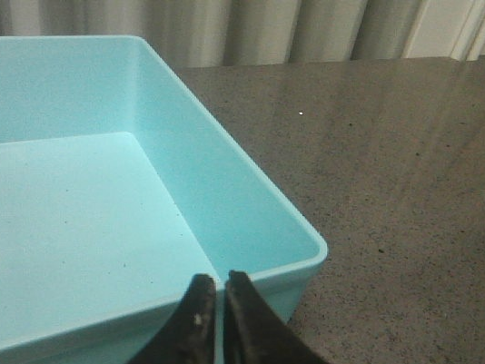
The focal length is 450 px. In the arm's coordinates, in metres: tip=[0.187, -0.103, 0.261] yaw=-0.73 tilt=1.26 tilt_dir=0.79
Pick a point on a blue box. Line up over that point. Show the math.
Blue box: at (88, 186)
Going straight down, the gripper lands: below the picture
Error right in the picture ≈ -0.083 m
Error up in the picture ≈ 0.237 m
Picture right, in the arm's axes = (cos(yaw), sin(yaw)) = (cos(-0.73), sin(-0.73)) = (0.745, -0.667)
Picture up, in the arm's axes = (-sin(yaw), cos(yaw)) = (0.667, 0.745)
Move = error right · picture right + error up · picture up = -0.083 · (0.745, -0.667) + 0.237 · (0.667, 0.745) = (0.096, 0.232) m
New position = tip + move = (0.187, -0.103) + (0.096, 0.232) = (0.283, 0.129) m
Length of the move = √(0.096² + 0.232²) = 0.251 m
Lined up before the move (within 0.02 m)? 0.251 ≥ 0.02, so no
